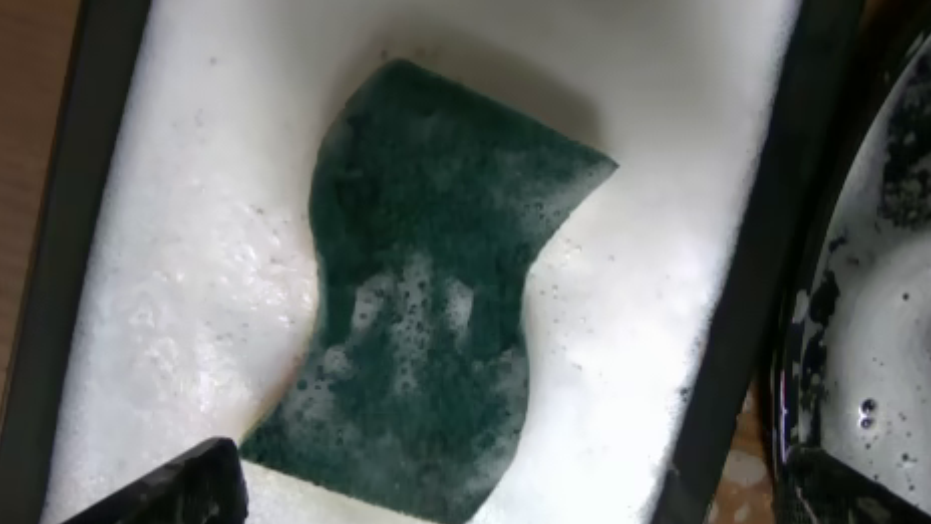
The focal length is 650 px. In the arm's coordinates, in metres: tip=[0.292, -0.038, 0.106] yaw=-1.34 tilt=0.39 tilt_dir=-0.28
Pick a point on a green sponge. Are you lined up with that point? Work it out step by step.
Green sponge: at (436, 316)
Spot straight below the gripper: (447, 338)
Gap right in the picture: about -0.003 m
Gap up in the picture: about 0.007 m
Picture right, in the arm's axes = (cos(yaw), sin(yaw)) = (cos(-1.34), sin(-1.34)) = (0.229, -0.973)
Picture up, in the arm's axes = (-sin(yaw), cos(yaw)) = (0.973, 0.229)
Move = gap right * picture right + gap up * picture up = -0.003 * (0.229, -0.973) + 0.007 * (0.973, 0.229) = (0.006, 0.005) m
Target = tip + move = (0.292, -0.038) + (0.006, 0.005) = (0.298, -0.033) m
Length of the move = sqrt(0.006^2 + 0.005^2) = 0.008 m
Lined up (within 0.02 m)? 0.008 < 0.02, so yes
